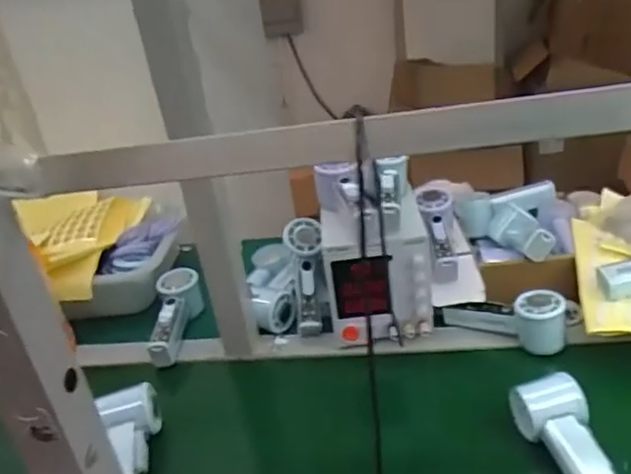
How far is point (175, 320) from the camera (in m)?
0.801
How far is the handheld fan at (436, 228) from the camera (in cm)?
80.4
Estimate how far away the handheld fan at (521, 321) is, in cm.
72.6
